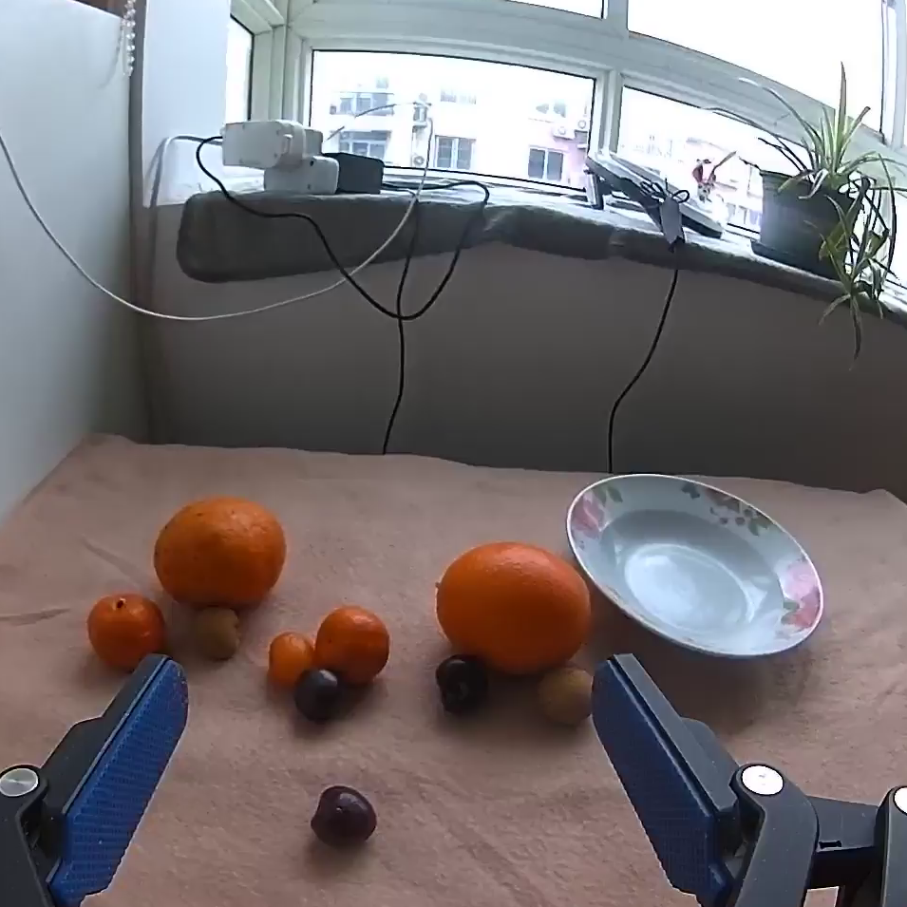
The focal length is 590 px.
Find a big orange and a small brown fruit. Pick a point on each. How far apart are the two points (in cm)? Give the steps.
Big orange: pixel (514, 606), depth ≈ 25.8 cm
Small brown fruit: pixel (567, 687), depth ≈ 25.1 cm
Difference in the image plane ≈ 4.5 cm
Depth difference = 25.8 − 25.1 = 0.7 cm
Total distance = √(difference in the image plane² + depth difference²) = √(4.5² + 0.7²) = 4.6 cm
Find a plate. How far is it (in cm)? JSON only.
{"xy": [688, 558], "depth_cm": 36.0}
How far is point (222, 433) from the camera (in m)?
0.607
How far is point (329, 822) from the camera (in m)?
0.195
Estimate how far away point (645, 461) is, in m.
0.607
